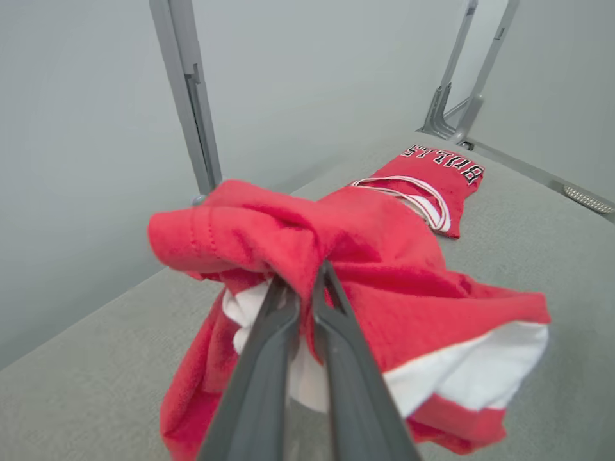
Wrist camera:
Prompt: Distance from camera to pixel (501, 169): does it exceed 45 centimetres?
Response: Yes

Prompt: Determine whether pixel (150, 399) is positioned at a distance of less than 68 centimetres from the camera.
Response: Yes

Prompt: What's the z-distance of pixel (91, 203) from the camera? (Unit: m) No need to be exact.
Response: Roughly 0.54 metres

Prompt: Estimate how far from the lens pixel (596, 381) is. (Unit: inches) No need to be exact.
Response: Roughly 13 inches

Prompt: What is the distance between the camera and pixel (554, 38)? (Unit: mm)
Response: Roughly 841 millimetres

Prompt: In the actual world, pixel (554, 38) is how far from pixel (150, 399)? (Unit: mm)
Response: Roughly 1231 millimetres

